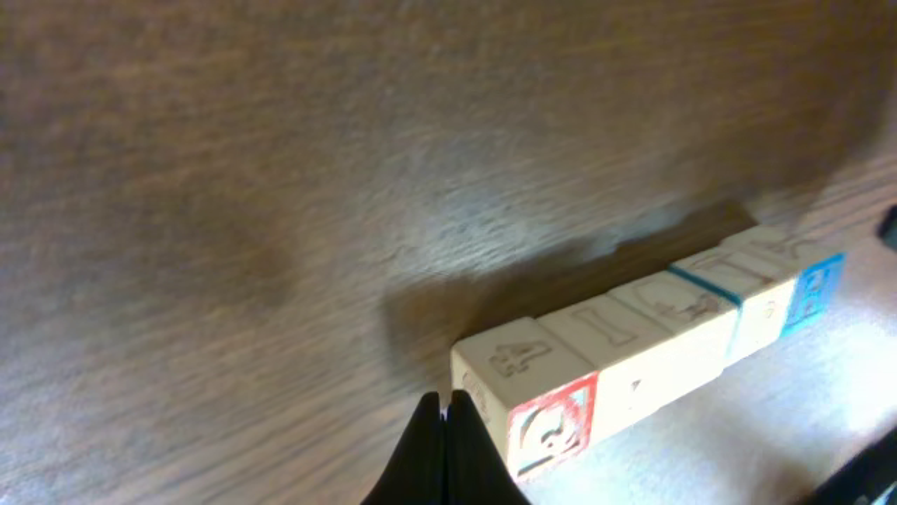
What is the remaining forward travel for the fingers to reach the beige block at 527,379? 2.2 centimeters
Gripper pointing at the beige block at 527,379 with under 4 centimeters of offset from its axis? yes
